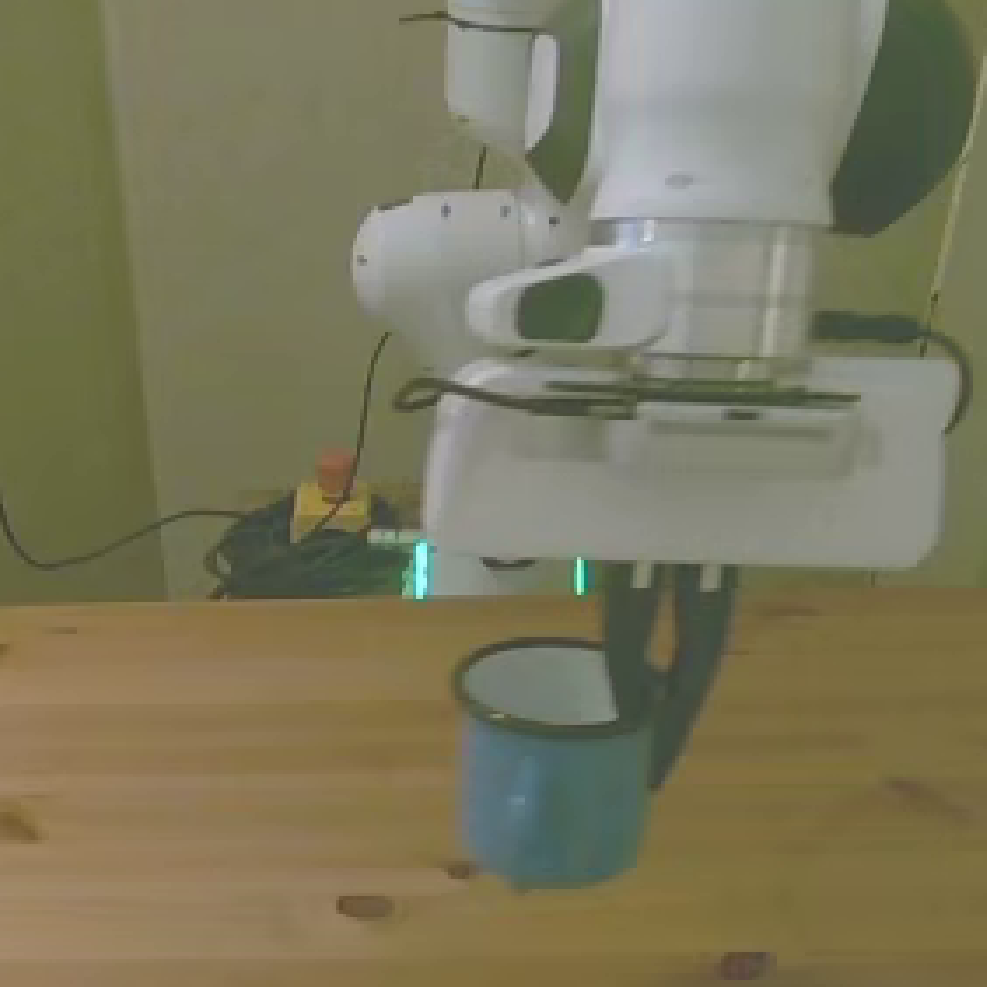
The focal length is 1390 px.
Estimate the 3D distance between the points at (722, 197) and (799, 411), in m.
0.090
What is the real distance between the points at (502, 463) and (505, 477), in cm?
0.6
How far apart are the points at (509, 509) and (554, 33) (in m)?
0.187
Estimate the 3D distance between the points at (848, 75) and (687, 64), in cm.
5.9
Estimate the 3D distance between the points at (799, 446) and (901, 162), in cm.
13.2
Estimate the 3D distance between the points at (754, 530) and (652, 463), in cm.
4.9
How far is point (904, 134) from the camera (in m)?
0.553
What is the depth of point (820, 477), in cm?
53.2
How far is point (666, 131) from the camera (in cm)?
48.4
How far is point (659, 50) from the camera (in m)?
0.477
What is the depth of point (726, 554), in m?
0.543
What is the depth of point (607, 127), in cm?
51.6
